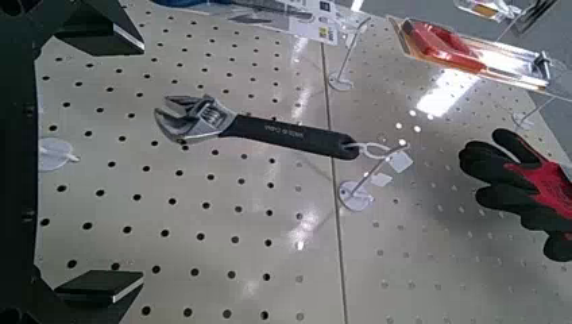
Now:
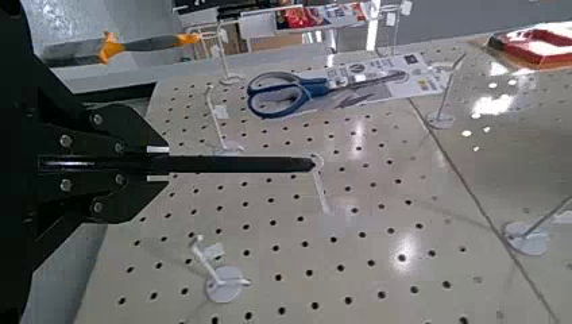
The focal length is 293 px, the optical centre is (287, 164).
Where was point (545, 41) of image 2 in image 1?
[445, 41]
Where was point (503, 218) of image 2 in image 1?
[346, 176]
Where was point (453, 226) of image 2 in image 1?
[302, 169]
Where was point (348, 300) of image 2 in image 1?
[173, 201]
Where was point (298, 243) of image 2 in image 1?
[148, 141]
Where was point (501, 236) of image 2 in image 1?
[336, 189]
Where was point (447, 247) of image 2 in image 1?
[286, 184]
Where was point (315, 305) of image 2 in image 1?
[137, 197]
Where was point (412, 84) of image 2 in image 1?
[313, 27]
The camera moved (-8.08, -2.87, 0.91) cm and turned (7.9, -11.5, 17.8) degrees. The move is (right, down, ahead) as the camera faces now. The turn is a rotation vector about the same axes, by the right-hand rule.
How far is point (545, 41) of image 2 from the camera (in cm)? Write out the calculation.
In image 1: (445, 41)
Lens distortion: small
With the camera's turn undone = (445, 41) rotated by (-7.9, 11.5, -17.8) degrees = (472, 21)
Shift in x = 472 - 545 = -73 px
Pixels from centre = 472 - 287 = 185 px
Depth = (focal length · move right - pixels from centre · move ahead) / shift = (293 · (-8.08) - 185 · 0.91) / (-73) = (-2367.44 - 168.35) / (-73) = -2535.79 / (-73) = 34.7 cm
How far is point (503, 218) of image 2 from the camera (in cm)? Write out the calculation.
In image 1: (346, 176)
Lens distortion: small
With the camera's turn undone = (346, 176) rotated by (-7.9, 11.5, -17.8) degrees = (418, 189)
Shift in x = 418 - 503 = -85 px
Pixels from centre = 418 - 287 = 131 px
Depth = (focal length · move right - pixels from centre · move ahead) / shift = (293 · (-8.08) - 131 · 0.91) / (-85) = (-2367.44 - 119.21) / (-85) = -2486.65 / (-85) = 29.3 cm
